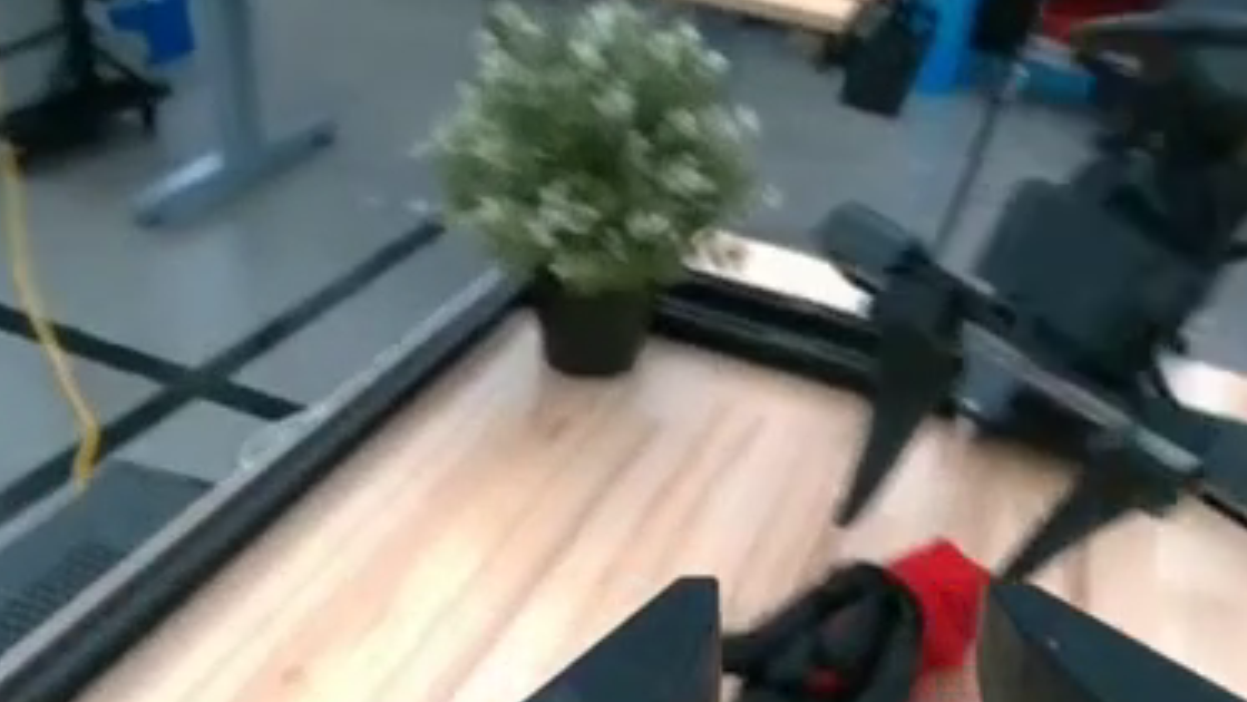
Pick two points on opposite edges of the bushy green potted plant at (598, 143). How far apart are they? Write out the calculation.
Physical size ≈ 16.7 cm
Endpoints: (501, 263), (693, 27)
Apparent size = √((693 - 501)² + (263 - 27)²) = 304 px
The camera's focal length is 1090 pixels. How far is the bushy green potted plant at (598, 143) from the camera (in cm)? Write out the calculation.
Depth = focal length × physical size / apparent size = 1090 × 16.7 / 304 = 59.9 cm
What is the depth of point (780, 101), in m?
3.751
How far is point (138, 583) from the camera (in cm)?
46.9
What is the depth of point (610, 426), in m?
0.644
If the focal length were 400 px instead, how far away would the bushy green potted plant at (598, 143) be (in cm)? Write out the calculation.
Depth = focal length × physical size / apparent size = 400 × 16.7 / 304 = 22.0 cm
